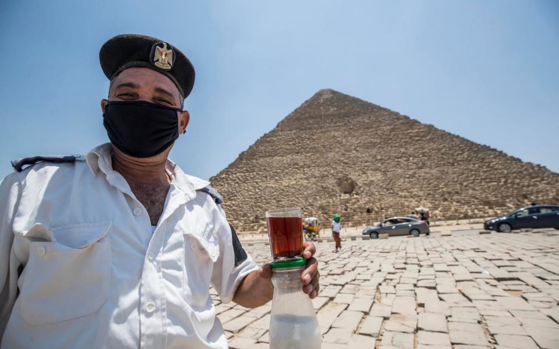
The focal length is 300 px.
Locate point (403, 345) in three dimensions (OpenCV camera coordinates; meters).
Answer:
(1.09, 1.51, 2.62)

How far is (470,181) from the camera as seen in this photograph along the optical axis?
4062 centimetres

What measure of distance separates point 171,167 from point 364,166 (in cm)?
4844

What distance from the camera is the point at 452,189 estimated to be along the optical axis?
39.3m

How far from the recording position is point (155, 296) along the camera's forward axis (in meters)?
1.14

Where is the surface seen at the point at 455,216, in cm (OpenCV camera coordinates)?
(1982, 477, 3366)

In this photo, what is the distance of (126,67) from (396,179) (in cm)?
4606

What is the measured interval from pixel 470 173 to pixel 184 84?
4934 cm

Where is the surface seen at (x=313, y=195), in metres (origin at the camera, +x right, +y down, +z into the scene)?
(5.02, 3.13, 43.91)

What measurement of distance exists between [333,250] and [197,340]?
380 inches

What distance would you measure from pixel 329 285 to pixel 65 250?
442 cm

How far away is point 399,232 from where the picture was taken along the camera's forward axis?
52.2 ft

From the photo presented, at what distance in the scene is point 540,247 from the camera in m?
7.55

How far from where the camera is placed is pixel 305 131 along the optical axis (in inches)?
2299

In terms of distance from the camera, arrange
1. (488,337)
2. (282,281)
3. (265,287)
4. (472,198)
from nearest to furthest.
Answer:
(282,281)
(265,287)
(488,337)
(472,198)

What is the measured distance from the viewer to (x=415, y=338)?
2.76 meters

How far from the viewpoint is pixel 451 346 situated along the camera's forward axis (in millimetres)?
2559

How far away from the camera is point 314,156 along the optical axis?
2067 inches

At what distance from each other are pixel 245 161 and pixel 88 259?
53.7 metres

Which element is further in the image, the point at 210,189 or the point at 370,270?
the point at 370,270

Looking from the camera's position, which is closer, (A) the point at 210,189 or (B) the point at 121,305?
(B) the point at 121,305

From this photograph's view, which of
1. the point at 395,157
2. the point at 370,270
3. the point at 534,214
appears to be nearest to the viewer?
the point at 370,270

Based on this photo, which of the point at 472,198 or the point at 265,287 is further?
the point at 472,198
